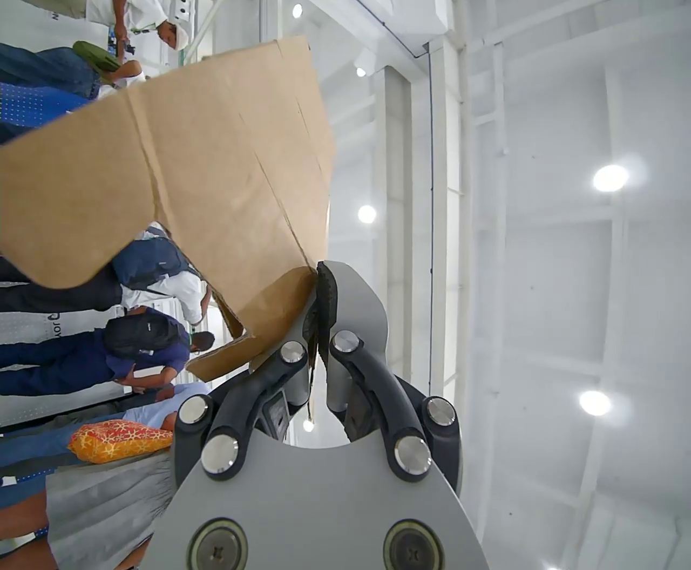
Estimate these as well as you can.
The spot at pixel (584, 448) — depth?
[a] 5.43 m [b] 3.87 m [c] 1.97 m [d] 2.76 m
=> [d] 2.76 m
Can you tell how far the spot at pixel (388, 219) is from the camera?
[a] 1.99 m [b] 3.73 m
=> [b] 3.73 m
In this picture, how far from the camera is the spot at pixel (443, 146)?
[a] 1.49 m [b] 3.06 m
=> [b] 3.06 m
